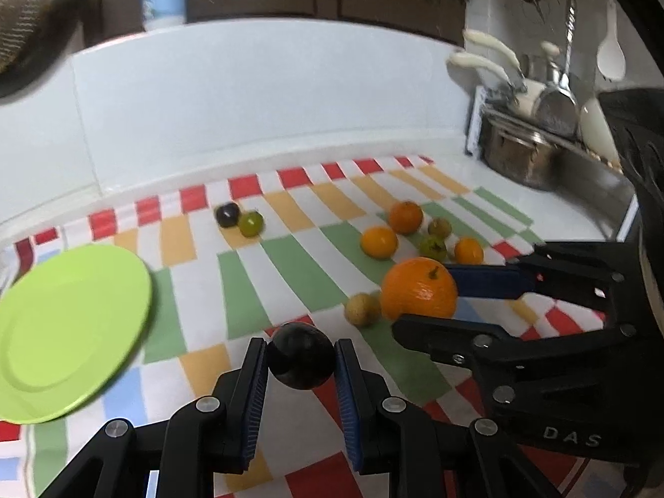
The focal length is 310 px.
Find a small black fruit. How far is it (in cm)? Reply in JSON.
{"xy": [301, 355], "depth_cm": 11.0}
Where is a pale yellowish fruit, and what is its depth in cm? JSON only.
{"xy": [363, 309], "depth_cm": 22.7}
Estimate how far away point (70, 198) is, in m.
0.336
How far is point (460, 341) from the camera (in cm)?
11.3
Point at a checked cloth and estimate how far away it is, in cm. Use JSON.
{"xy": [254, 290], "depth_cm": 27.0}
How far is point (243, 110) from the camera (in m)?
0.385
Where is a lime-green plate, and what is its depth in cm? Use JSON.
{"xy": [64, 333], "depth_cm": 21.9}
